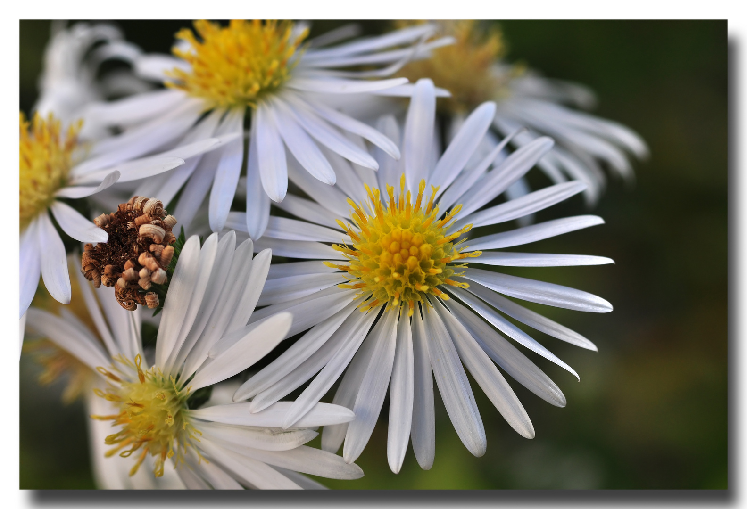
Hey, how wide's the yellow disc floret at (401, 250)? 0.4 inches
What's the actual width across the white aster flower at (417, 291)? 1.1 inches
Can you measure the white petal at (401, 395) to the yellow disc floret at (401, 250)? 0.4 inches
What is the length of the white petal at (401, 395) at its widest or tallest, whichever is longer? 0.5 inches
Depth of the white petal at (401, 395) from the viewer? 1.9 inches
